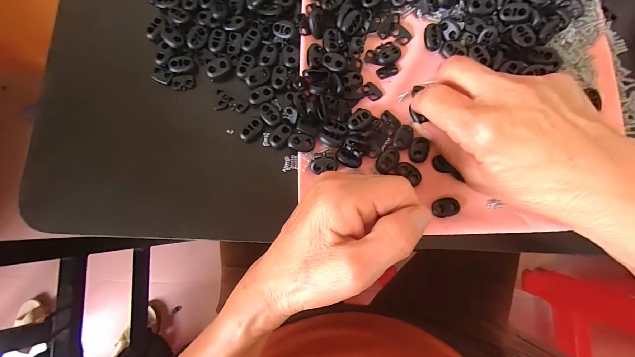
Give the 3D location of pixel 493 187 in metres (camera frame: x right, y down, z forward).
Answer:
(0.109, 0.006, 0.175)

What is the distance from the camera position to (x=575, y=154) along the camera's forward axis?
148 mm

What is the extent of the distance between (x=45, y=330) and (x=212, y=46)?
0.464 metres

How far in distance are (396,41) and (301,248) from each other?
0.643ft

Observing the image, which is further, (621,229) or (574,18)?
(574,18)

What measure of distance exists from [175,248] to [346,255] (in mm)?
936

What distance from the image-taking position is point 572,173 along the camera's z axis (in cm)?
14.7

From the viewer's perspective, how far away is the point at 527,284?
36.21 inches

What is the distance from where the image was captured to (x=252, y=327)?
0.169 m

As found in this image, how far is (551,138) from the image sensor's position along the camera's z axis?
150 mm

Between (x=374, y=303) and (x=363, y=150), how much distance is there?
1.115 ft

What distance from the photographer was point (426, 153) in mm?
226

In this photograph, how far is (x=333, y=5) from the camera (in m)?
0.240

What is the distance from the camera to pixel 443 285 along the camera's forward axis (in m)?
0.448

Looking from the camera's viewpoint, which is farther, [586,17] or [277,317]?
[586,17]

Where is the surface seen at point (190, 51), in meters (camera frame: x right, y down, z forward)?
(-0.109, -0.109, 0.242)

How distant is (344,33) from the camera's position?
0.236 metres

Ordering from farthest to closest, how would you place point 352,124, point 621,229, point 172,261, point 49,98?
point 172,261
point 49,98
point 352,124
point 621,229

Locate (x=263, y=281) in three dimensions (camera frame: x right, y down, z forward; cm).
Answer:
(-3.3, 6.3, 17.2)

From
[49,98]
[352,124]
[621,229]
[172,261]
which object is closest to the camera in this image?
[621,229]

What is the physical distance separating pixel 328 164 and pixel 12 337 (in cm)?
47.7

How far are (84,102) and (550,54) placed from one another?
18.13 inches
